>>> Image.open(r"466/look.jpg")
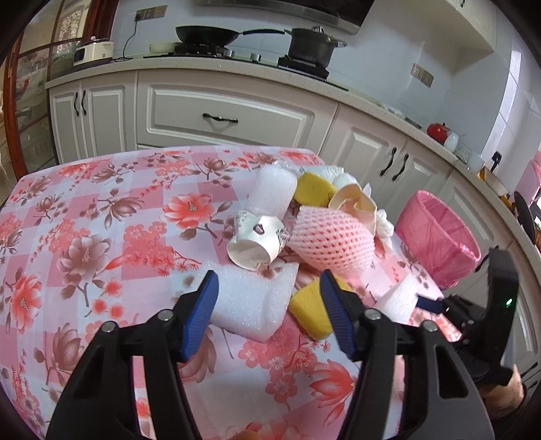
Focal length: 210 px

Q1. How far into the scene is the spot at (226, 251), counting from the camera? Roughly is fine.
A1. ~244 millimetres.

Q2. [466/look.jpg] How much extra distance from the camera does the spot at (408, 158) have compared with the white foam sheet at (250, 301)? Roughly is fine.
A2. ~487 millimetres.

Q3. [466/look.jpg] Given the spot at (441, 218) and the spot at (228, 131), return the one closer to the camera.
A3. The spot at (441, 218).

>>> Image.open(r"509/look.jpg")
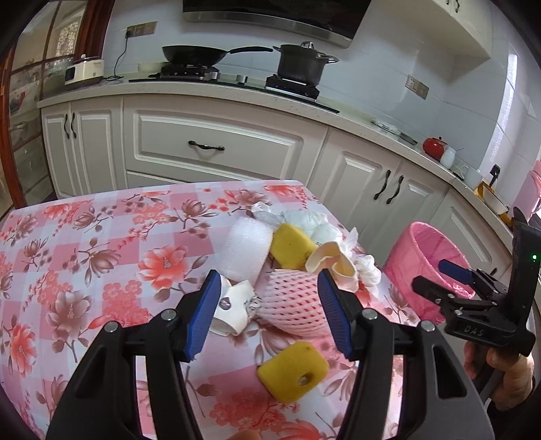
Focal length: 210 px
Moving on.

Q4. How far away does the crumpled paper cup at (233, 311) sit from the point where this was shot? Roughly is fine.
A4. ~190 millimetres.

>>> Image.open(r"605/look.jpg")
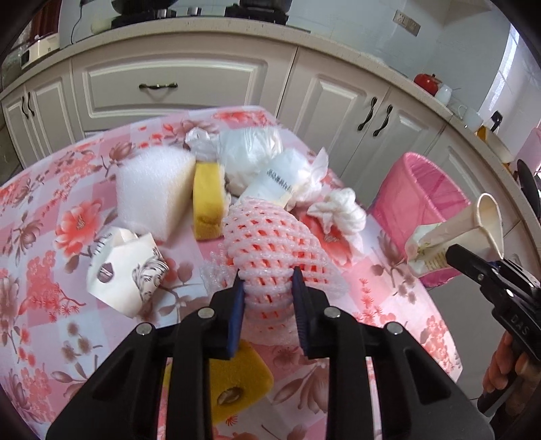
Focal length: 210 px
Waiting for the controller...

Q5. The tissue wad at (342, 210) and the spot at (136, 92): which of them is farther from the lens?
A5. The spot at (136, 92).

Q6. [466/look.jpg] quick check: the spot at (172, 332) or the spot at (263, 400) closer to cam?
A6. The spot at (172, 332).

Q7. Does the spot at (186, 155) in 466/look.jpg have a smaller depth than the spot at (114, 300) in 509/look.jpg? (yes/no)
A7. No.

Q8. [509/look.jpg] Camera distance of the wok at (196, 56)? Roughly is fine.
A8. ~618 millimetres.

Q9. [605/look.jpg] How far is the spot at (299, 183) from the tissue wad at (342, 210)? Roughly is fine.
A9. ~57 millimetres.

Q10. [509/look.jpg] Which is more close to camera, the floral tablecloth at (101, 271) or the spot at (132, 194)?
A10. The floral tablecloth at (101, 271).

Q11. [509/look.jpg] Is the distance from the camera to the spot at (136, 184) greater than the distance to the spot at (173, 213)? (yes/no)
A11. Yes.

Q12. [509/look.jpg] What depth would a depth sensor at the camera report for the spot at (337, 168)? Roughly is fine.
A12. ~663 millimetres.

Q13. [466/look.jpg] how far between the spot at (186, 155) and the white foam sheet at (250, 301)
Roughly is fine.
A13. ~335 millimetres.

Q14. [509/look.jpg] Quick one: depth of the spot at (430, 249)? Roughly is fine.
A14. ~444 millimetres.

